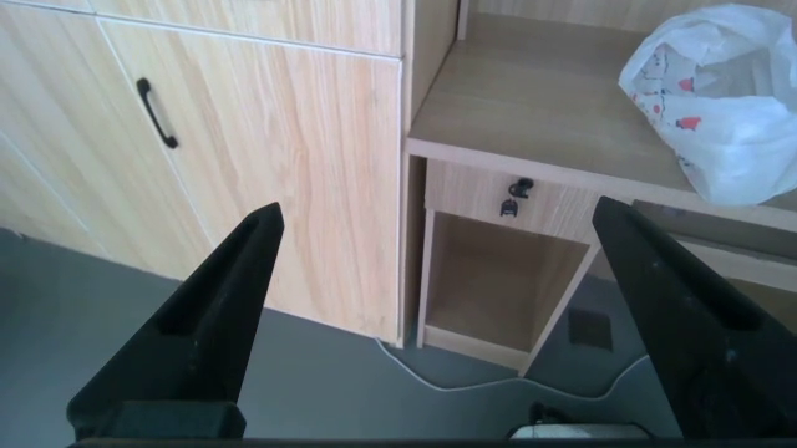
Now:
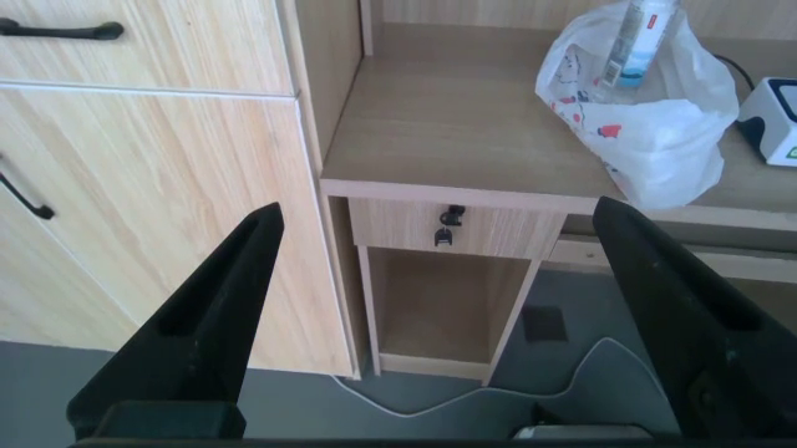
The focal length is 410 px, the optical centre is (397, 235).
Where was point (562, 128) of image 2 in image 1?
[639, 121]
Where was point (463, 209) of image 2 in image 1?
[532, 183]
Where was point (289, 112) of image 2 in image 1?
[393, 72]
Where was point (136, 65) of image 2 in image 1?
[274, 18]
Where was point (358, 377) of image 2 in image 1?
[400, 346]
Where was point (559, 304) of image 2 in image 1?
[609, 312]
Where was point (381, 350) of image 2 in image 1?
[427, 321]
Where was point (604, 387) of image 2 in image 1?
[644, 401]
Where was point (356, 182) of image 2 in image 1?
[439, 144]
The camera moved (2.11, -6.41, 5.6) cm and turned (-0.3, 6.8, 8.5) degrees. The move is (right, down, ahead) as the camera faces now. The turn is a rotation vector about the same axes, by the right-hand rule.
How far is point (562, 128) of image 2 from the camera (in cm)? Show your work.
Same point in image 1: (639, 121)
Lens distortion: small
With the camera's turn undone = (639, 121) rotated by (0.3, -6.8, -8.5) degrees = (560, 96)
Parallax in y = 96 − 128 = -32 px
Pixels from centre = 96 − 235 = -139 px
Depth = (focal length × move down − pixels from centre × move ahead) ÷ parallax = (410 × (-6.41) − (-139) × 5.6) ÷ (-32) = (-2628.1 − (-778.4)) ÷ (-32) = -1849.7 ÷ (-32) = 57.8 cm
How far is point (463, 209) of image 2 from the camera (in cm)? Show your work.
Same point in image 1: (532, 183)
Lens distortion: small
With the camera's turn undone = (532, 183) rotated by (0.3, -6.8, -8.5) degrees = (471, 167)
Parallax in y = 167 − 209 = -42 px
Pixels from centre = 167 − 235 = -68 px
Depth = (focal length × move down − pixels from centre × move ahead) ÷ parallax = (410 × (-6.41) − (-68) × 5.6) ÷ (-42) = (-2628.1 − (-380.8)) ÷ (-42) = -2247.3 ÷ (-42) = 53.5 cm
